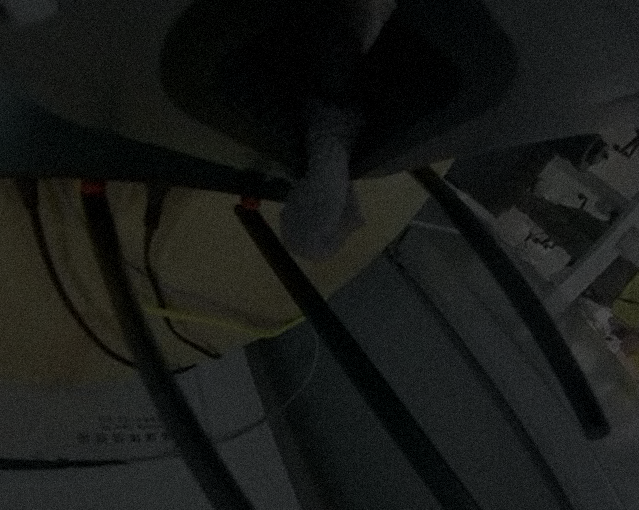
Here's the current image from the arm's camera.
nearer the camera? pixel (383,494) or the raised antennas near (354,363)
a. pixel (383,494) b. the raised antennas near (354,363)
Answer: b. the raised antennas near (354,363)
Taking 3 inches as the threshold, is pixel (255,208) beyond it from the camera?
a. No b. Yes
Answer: b. Yes
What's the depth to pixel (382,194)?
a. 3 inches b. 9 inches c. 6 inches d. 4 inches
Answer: b. 9 inches
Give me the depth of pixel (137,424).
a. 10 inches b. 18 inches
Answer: a. 10 inches
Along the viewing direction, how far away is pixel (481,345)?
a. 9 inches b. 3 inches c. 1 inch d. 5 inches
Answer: a. 9 inches
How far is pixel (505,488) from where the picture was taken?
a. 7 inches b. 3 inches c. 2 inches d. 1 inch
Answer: a. 7 inches
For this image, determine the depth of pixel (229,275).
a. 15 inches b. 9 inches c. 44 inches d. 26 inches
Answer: b. 9 inches
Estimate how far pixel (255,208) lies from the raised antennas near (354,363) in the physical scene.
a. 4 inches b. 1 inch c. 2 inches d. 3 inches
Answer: a. 4 inches
